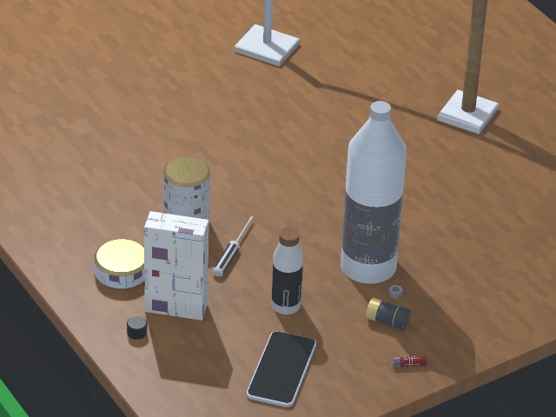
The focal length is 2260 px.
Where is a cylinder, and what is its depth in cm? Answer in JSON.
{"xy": [136, 327], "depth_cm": 338.5}
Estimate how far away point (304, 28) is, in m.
4.031
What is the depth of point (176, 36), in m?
4.000
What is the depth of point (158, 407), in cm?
328.9
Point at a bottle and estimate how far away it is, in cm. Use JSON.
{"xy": [287, 273], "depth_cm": 339.7}
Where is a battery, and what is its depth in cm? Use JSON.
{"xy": [387, 314], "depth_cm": 341.8}
